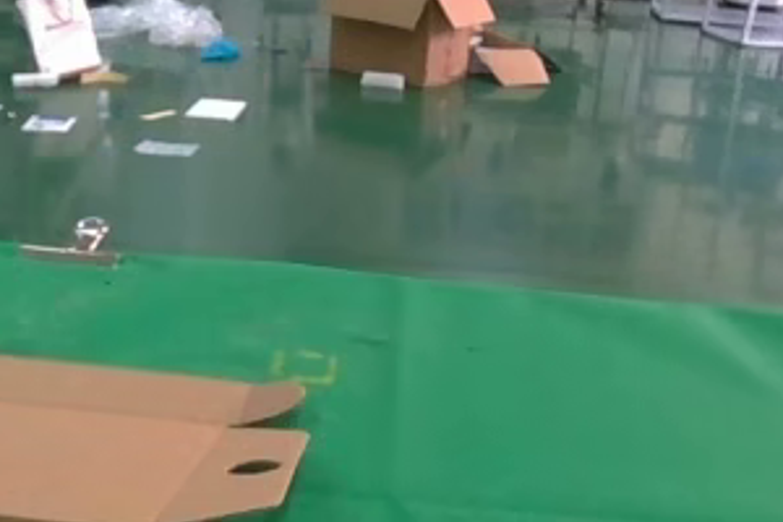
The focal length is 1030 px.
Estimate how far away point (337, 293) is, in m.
0.723
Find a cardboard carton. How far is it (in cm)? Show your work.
Position in the image: (403, 32)
Endpoints: (332, 27), (470, 38)
Span in the image = √((470 − 332)² + (38 − 27)²) = 138 px
True span ≈ 56.1 cm
Depth = focal length × true span / span in the image = 1030 × 56.1 / 138 = 418.7 cm
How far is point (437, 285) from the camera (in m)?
0.740
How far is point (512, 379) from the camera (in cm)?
62.3
